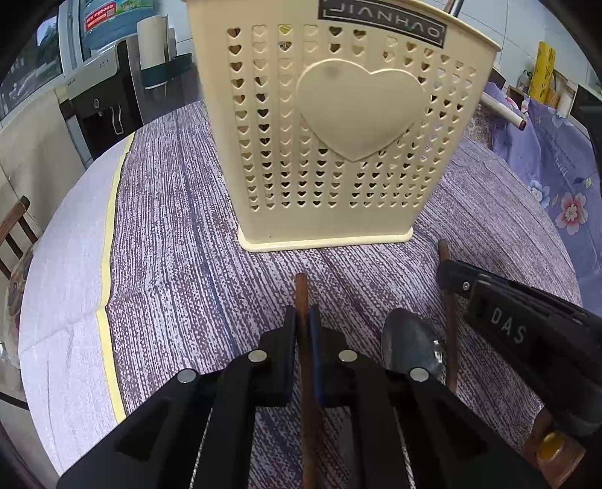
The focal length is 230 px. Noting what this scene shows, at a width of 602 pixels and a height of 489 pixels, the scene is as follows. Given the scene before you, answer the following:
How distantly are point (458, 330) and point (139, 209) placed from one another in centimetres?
28.3

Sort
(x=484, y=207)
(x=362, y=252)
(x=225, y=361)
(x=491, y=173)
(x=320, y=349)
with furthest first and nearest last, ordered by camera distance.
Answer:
(x=491, y=173) → (x=484, y=207) → (x=362, y=252) → (x=225, y=361) → (x=320, y=349)

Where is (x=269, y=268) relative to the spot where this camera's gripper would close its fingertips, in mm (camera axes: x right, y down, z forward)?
(-20, -25, 16)

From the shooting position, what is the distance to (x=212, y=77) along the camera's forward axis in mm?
63

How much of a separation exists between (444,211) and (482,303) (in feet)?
0.487

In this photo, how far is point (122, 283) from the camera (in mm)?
133

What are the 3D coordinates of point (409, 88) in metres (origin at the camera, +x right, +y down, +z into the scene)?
(0.045, -0.069, 0.071)

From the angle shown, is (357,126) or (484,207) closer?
(357,126)

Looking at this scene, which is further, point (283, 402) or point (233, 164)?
point (233, 164)

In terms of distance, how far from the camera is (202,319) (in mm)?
124

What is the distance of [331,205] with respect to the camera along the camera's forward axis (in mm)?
132

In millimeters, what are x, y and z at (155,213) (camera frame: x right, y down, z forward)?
(-131, -35, 175)

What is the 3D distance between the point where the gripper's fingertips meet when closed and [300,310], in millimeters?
7

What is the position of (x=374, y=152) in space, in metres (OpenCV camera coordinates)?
(0.036, -0.049, 0.101)

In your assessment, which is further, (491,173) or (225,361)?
(491,173)

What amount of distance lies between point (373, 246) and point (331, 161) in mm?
78

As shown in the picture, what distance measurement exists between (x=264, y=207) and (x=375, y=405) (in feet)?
0.360

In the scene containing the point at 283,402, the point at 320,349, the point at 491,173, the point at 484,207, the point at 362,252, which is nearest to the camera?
the point at 283,402

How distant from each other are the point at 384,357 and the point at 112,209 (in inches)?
10.71

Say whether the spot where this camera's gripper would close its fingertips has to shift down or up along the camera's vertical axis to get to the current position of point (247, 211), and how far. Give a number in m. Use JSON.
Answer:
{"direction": "up", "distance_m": 0.058}

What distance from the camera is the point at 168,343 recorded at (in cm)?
11.3

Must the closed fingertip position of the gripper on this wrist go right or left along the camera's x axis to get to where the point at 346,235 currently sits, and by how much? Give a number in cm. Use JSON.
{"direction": "right", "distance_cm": 3.1}

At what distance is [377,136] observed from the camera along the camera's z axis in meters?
0.092

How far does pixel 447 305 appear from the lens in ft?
0.434

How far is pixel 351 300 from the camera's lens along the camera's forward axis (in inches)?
5.35

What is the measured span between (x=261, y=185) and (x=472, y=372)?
0.173 metres

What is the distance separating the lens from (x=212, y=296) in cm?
13.4
